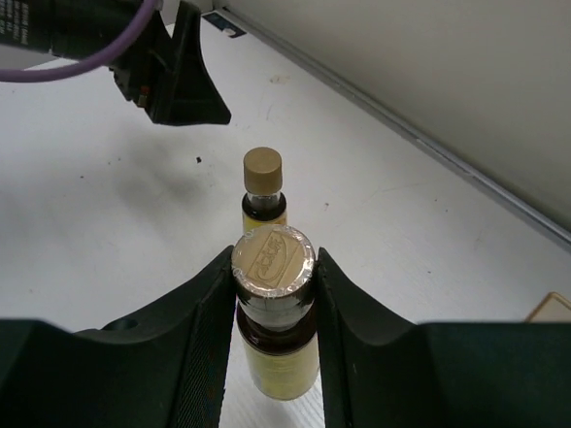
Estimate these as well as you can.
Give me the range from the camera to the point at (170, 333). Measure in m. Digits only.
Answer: 0.069
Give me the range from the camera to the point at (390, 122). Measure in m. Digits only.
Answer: 0.555
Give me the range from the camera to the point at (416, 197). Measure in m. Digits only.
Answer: 0.461
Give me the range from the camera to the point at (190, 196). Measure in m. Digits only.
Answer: 0.452
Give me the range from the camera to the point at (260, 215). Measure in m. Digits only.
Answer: 0.304
